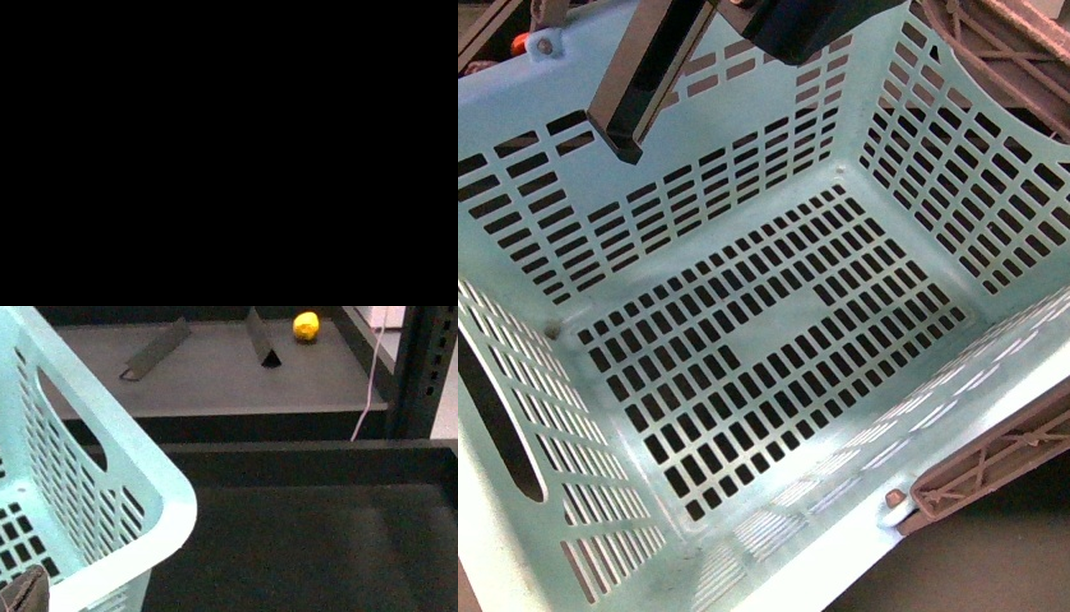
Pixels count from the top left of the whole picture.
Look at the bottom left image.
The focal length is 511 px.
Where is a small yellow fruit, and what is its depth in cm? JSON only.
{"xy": [305, 327], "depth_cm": 130.5}
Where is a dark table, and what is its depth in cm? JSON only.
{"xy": [343, 547], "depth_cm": 69.6}
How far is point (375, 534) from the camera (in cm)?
71.8
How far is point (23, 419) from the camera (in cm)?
44.3
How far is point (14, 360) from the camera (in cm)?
40.5
